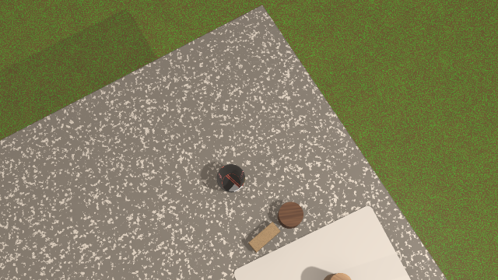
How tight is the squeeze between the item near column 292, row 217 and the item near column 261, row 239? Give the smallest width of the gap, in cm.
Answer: 1.0
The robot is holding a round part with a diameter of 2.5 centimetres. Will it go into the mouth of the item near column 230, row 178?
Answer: yes
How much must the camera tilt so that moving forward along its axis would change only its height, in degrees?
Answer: 16
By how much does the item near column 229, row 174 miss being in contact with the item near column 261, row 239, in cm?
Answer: 7.8
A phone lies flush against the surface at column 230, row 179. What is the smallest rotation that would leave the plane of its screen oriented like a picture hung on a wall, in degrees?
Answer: 89
